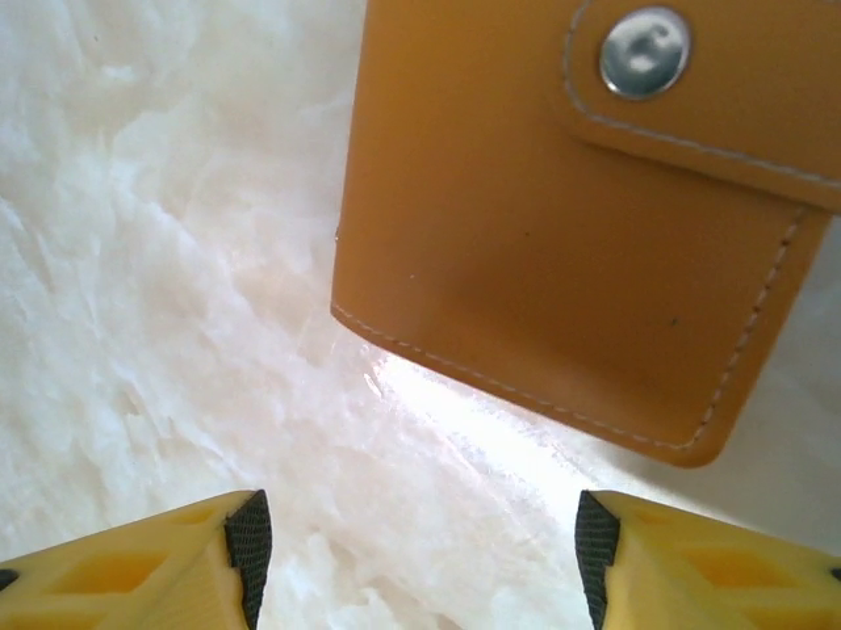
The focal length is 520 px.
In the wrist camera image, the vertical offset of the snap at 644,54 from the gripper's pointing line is 74 mm up.
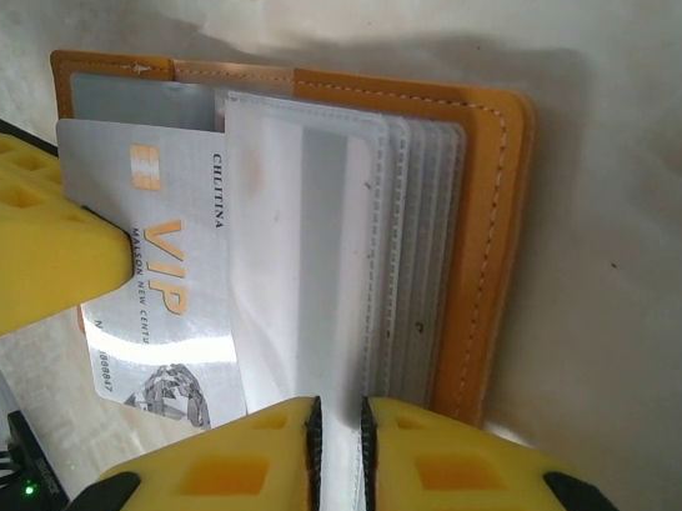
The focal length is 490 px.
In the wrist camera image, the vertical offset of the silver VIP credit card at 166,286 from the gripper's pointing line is 2 mm up.
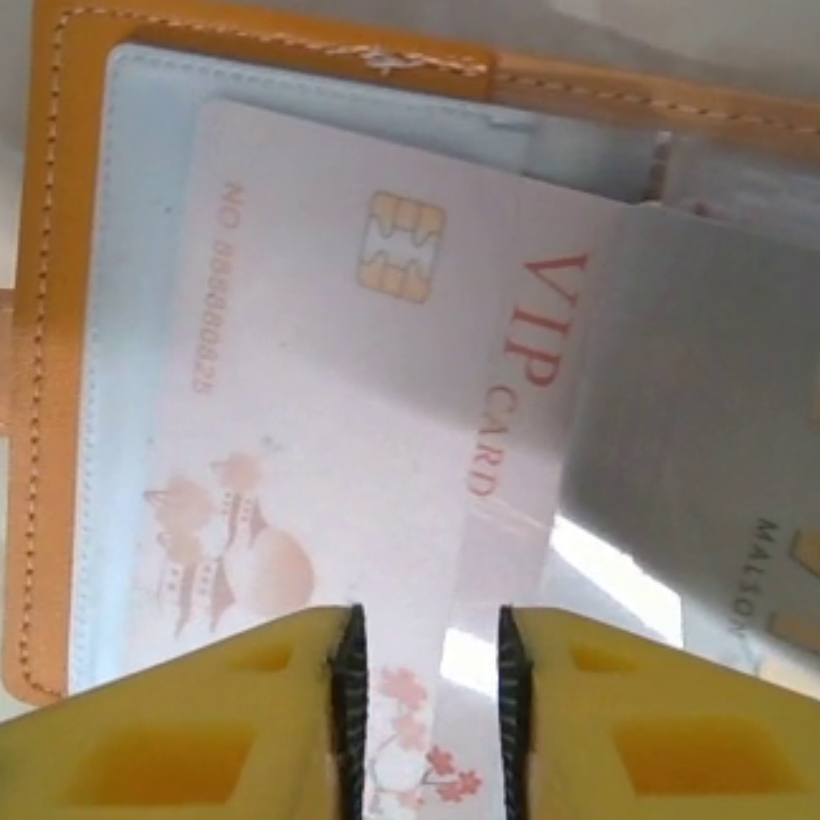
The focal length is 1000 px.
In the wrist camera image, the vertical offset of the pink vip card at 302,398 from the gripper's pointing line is 8 mm up.
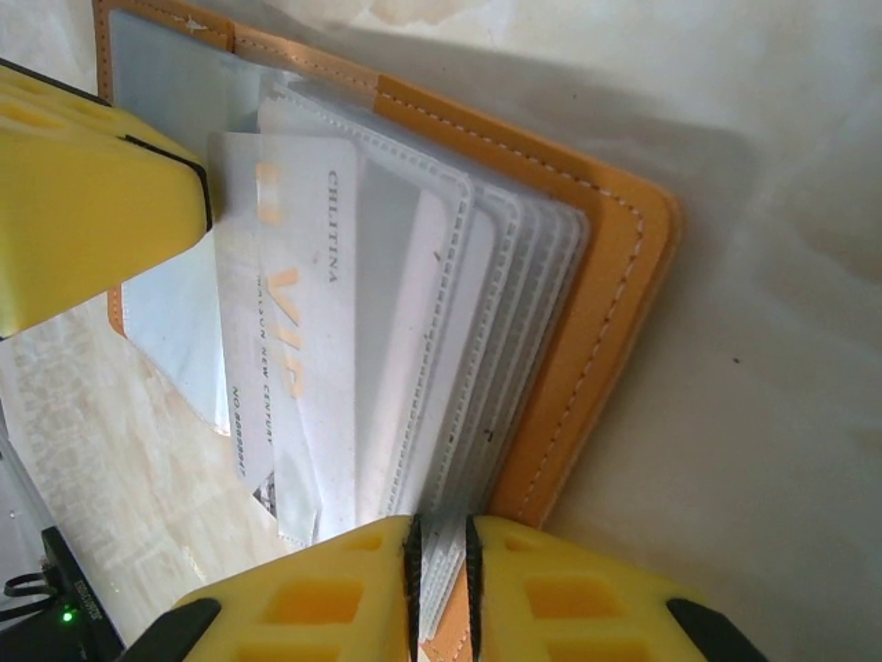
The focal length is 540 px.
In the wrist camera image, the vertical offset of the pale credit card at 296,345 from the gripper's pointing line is 25 mm up.
